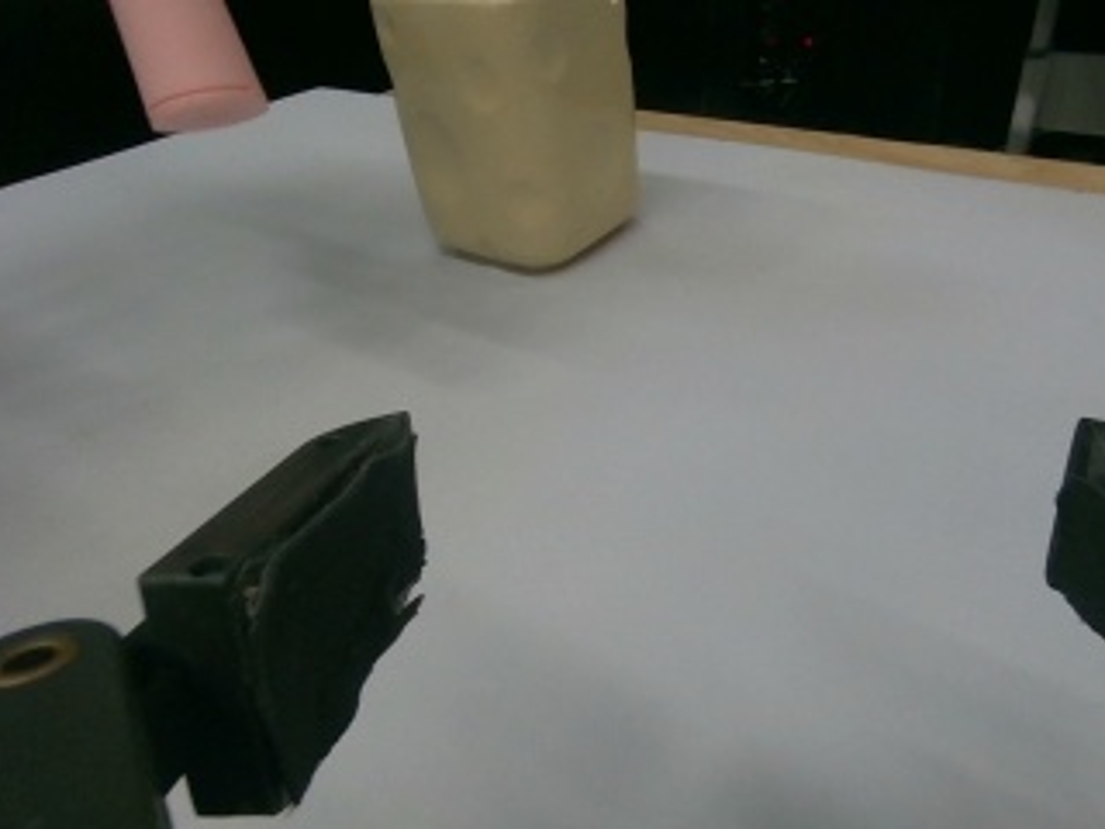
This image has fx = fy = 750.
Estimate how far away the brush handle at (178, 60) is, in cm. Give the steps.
Real span ~ 3.1 cm
Opposite edges: (136, 75), (241, 39)
Apparent span = sqrt((241 - 136)**2 + (75 - 39)**2) = 111 px
Distance from the camera = focal length * real span / apparent span = 750 * 3.1 / 111 = 20.9 cm
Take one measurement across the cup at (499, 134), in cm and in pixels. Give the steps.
Real span ~ 10.0 cm
Opposite edges: (402, 134), (633, 134)
Apparent span = 633 - 402 = 231 px
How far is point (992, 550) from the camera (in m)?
0.193
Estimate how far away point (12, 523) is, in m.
0.228
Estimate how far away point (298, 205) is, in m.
0.425
